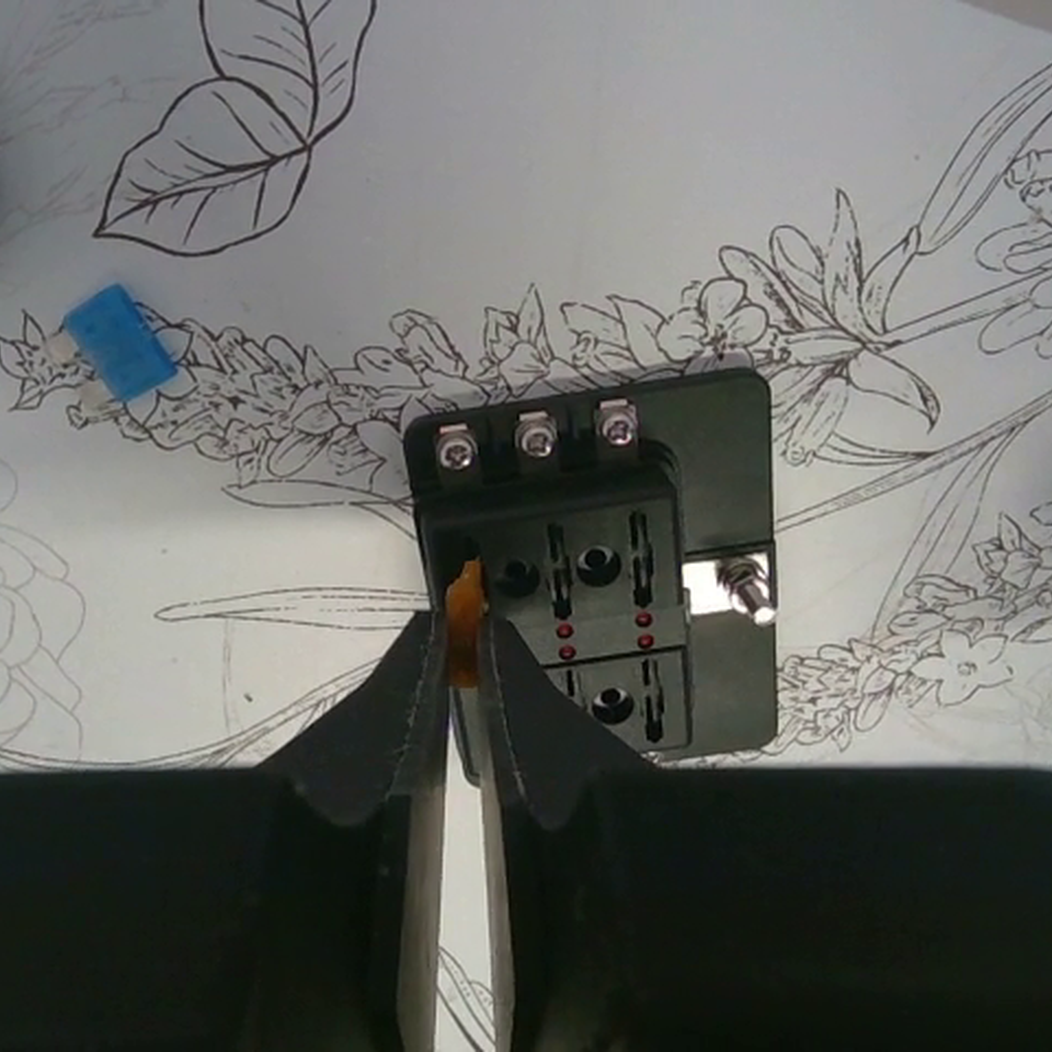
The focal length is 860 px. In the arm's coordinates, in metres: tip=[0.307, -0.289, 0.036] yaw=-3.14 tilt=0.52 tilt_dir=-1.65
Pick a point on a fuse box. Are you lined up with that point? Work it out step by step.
Fuse box: at (614, 575)
Where the gripper would land: (435, 563)
Error right in the picture ≈ 0.032 m
Error up in the picture ≈ 0.006 m
Picture right, in the arm's axes = (cos(yaw), sin(yaw)) = (cos(-3.14), sin(-3.14)) = (-1.000, -0.002)
Picture up, in the arm's axes = (-sin(yaw), cos(yaw)) = (0.002, -1.000)
Move = error right × picture right + error up × picture up = 0.032 × (-1.000, -0.002) + 0.006 × (0.002, -1.000) = (-0.032, -0.006) m
Goal = tip + move = (0.307, -0.289) + (-0.032, -0.006) = (0.275, -0.295) m
Length of the move = √((-0.032)² + (-0.006)²) = 0.033 m
Lined up (within 0.02 m)? 0.033 ≥ 0.02, so no
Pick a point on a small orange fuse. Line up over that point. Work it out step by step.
Small orange fuse: at (467, 597)
Where the gripper would land: (435, 563)
Error right in the picture ≈ 0.005 m
Error up in the picture ≈ 0.006 m (measured parallel to the ground, though from here the point appears below the landing spot)
Picture right, in the arm's axes = (cos(yaw), sin(yaw)) = (cos(-3.14), sin(-3.14)) = (-1.000, -0.002)
Picture up, in the arm's axes = (-sin(yaw), cos(yaw)) = (0.002, -1.000)
Move = error right × picture right + error up × picture up = 0.005 × (-1.000, -0.002) + 0.006 × (0.002, -1.000) = (-0.005, -0.006) m
Goal = tip + move = (0.307, -0.289) + (-0.005, -0.006) = (0.302, -0.295) m
Length of the move = √((-0.005)² + (-0.006)²) = 0.008 m
Lined up to begin with (within 0.02 m)? 0.008 < 0.02, so yes
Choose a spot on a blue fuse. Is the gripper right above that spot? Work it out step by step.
Blue fuse: at (121, 345)
Where the gripper would land: (435, 563)
Error right in the picture ≈ -0.057 m
Error up in the picture ≈ 0.046 m
Picture right, in the arm's axes = (cos(yaw), sin(yaw)) = (cos(-3.14), sin(-3.14)) = (-1.000, -0.002)
Picture up, in the arm's axes = (-sin(yaw), cos(yaw)) = (0.002, -1.000)
Move = error right × picture right + error up × picture up = -0.057 × (-1.000, -0.002) + 0.046 × (0.002, -1.000) = (0.057, -0.046) m
Goal = tip + move = (0.307, -0.289) + (0.057, -0.046) = (0.364, -0.335) m
Length of the move = √(0.057² + (-0.046)²) = 0.073 m
Lined up (within 0.02 m)? 0.073 ≥ 0.02, so no
